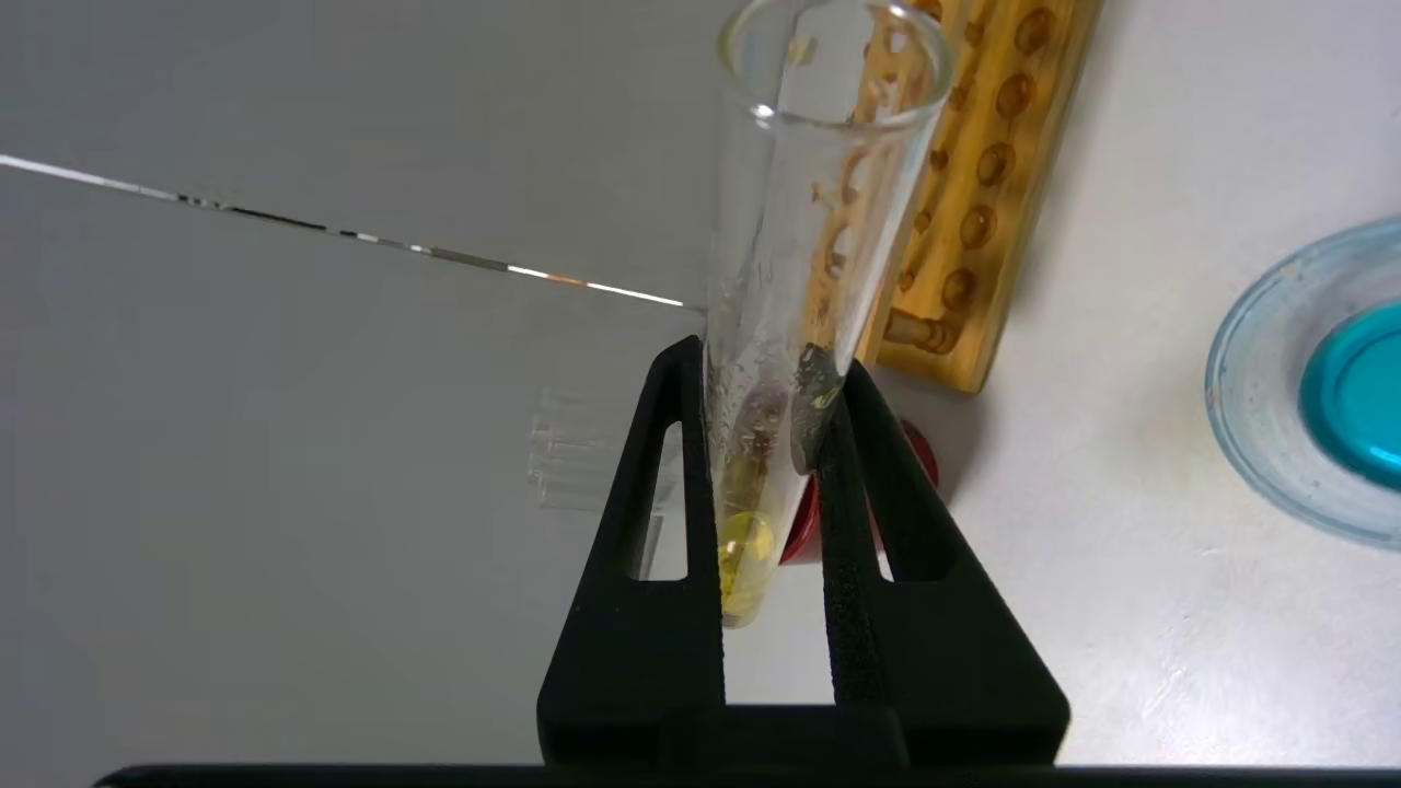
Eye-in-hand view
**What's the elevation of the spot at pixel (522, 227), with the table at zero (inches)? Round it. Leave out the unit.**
6

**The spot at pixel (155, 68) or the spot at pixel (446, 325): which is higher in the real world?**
spot at pixel (155, 68)

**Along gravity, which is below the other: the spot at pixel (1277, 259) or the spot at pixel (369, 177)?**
spot at pixel (1277, 259)

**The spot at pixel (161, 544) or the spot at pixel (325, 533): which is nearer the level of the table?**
spot at pixel (325, 533)

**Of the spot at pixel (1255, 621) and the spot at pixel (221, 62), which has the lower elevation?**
spot at pixel (1255, 621)

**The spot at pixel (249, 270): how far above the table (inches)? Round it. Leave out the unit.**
11

